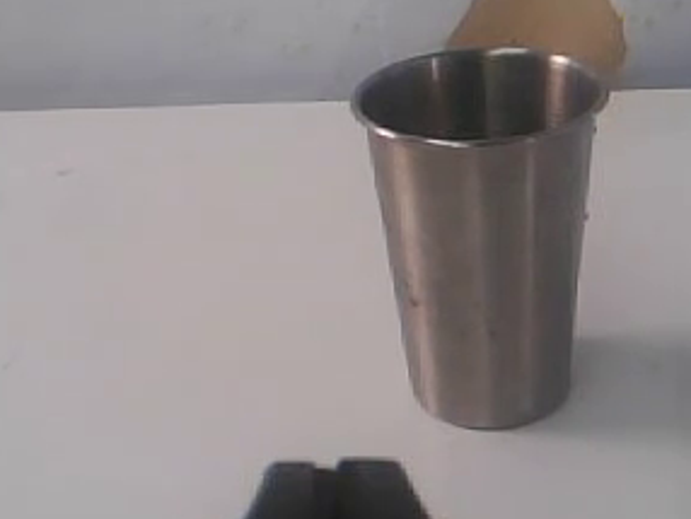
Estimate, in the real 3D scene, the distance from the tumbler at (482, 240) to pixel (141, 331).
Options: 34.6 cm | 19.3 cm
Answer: 19.3 cm
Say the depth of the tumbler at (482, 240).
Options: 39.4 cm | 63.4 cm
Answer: 39.4 cm
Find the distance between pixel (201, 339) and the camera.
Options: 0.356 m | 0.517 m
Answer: 0.517 m
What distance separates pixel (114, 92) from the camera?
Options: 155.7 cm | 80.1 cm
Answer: 80.1 cm
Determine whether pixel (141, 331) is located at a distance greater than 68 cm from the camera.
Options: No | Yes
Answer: No
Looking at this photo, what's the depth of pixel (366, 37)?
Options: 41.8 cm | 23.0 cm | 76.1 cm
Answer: 76.1 cm
